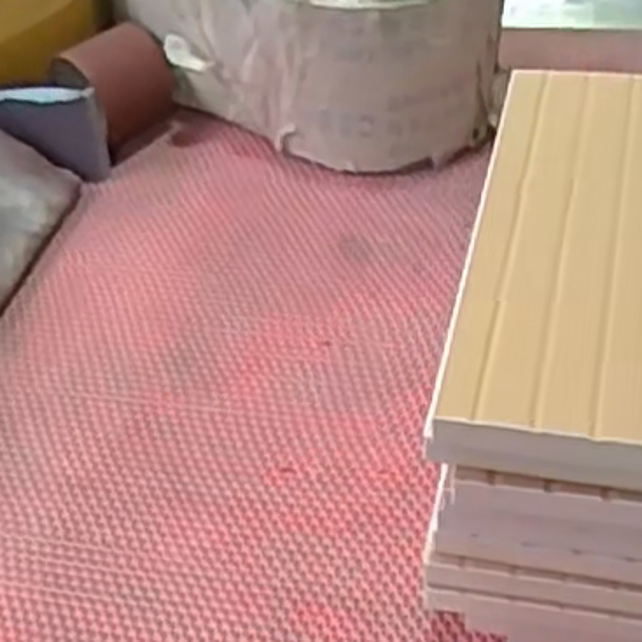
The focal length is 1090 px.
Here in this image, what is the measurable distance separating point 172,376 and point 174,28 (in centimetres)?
25.7

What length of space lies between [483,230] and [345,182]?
28.4 centimetres

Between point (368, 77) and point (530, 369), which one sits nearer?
point (530, 369)

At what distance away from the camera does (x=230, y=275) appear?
2.175 ft

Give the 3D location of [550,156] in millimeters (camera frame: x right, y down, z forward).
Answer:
(96, -68, 474)

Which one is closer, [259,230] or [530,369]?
[530,369]

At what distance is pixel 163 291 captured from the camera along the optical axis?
0.66 meters

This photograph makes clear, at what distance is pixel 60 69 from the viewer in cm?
74.8

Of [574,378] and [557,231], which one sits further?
[557,231]

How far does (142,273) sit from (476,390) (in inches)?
13.16

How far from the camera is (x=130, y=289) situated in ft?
2.16

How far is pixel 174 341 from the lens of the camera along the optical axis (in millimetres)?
631

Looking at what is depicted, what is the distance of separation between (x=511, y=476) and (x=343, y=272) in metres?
0.28

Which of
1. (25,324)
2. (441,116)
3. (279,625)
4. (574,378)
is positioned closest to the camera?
(574,378)

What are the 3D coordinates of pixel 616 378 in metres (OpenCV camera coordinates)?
(0.103, 0.021, 0.383)

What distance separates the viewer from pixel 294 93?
27.67 inches

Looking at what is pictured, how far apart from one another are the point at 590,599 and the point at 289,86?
396 mm

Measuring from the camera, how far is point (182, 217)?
709 mm

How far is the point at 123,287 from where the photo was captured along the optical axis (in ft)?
2.16

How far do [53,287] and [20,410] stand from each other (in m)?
0.09

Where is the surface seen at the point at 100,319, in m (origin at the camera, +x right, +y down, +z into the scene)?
(-0.130, -0.001, 0.643)

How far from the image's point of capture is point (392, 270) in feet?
2.11

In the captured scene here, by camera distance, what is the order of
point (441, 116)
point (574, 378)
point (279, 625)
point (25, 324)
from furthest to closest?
point (441, 116), point (25, 324), point (279, 625), point (574, 378)
